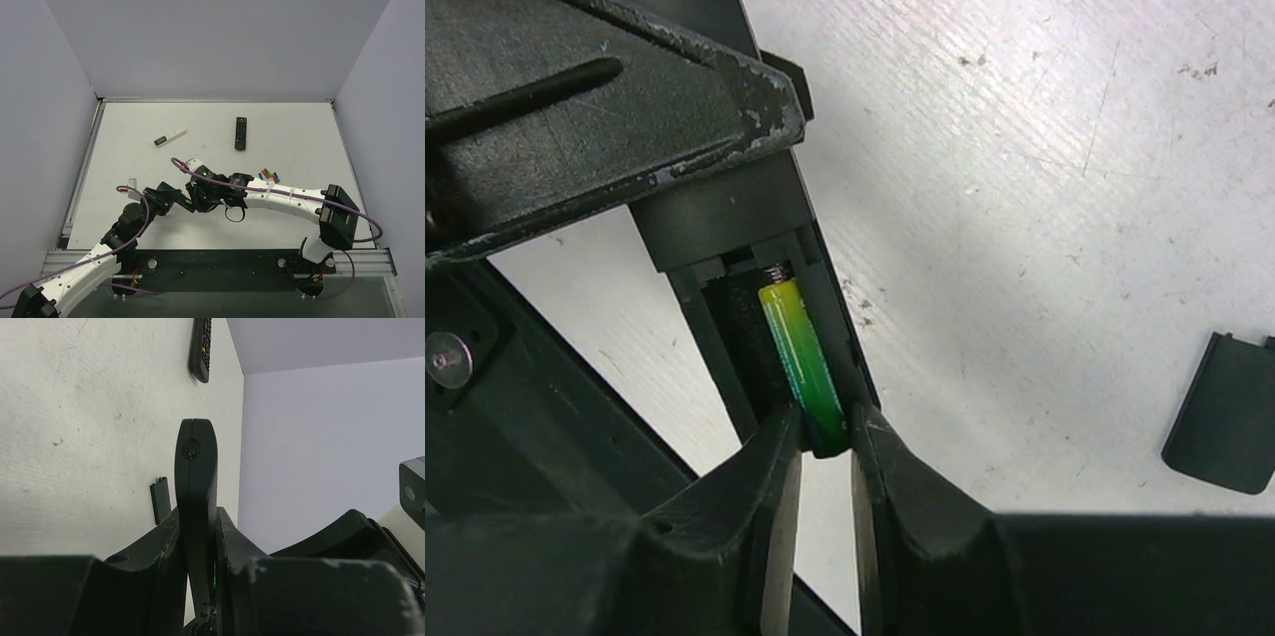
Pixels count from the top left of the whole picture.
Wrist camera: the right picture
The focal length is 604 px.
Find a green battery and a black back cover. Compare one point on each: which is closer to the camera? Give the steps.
Green battery: at (798, 355), depth ~ 14.1 cm
Black back cover: at (1242, 413), depth ~ 22.4 cm
Compare the depths: 14.1 < 22.4
Closer to the camera: green battery
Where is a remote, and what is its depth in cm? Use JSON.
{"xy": [734, 221], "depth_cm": 13.0}
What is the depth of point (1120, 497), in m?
0.247
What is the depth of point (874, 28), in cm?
23.2
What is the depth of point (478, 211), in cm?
11.9
